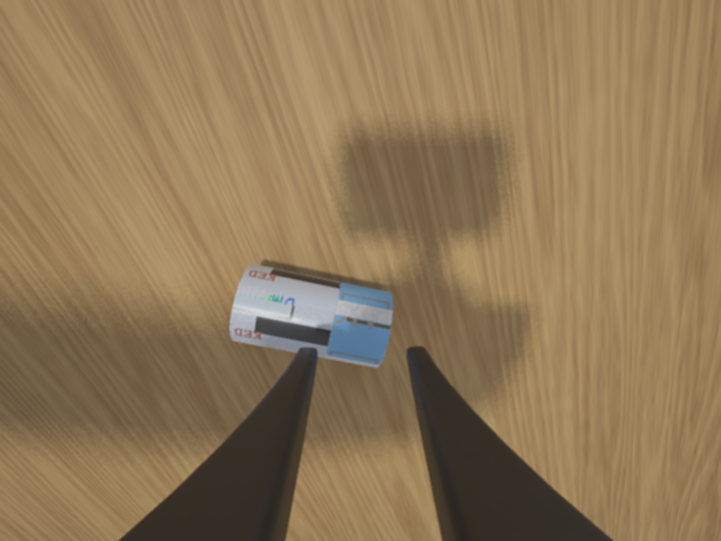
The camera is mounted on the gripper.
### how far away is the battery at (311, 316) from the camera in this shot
124 mm

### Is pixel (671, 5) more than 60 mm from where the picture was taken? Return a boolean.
true

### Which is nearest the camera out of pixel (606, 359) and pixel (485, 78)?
pixel (485, 78)

